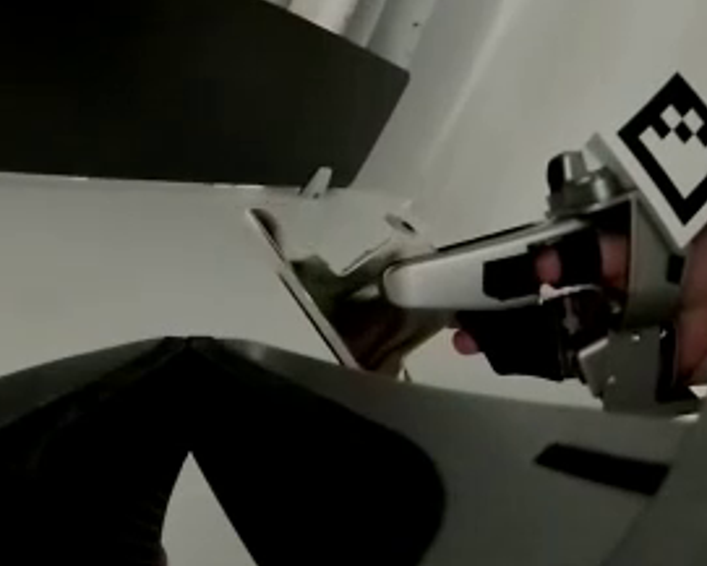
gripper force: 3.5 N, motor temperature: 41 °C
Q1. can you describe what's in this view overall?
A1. it's a dim, blurry view of a pale surface with a dark flat panel at the upper left and big black shapes along the bottom. on the right, a hand is holding a grey and black device with a black-and-white square marker on it. a shiny metallic-looking piece sits near the middle, at the end of the device.

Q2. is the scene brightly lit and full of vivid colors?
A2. no, it's dim and mostly black, white and grey.

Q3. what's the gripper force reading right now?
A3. 3.5 N

Q4. Verify: the spot at (340, 142) has smaller depth from the camera than the point at (50, 58).
A4. no

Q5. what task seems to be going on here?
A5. hard to tell, maybe handling a shiny object with a hand-held device

